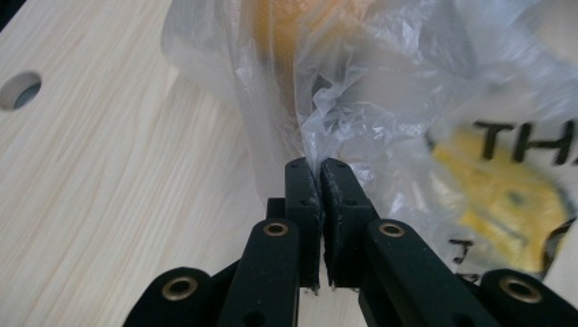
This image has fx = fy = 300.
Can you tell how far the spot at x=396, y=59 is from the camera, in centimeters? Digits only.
16.6

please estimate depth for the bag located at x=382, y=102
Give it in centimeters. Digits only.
16.6

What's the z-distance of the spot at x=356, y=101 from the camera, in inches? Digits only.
6.4

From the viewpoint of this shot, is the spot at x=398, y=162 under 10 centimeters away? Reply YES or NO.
NO

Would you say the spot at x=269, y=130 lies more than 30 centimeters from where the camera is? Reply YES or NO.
NO

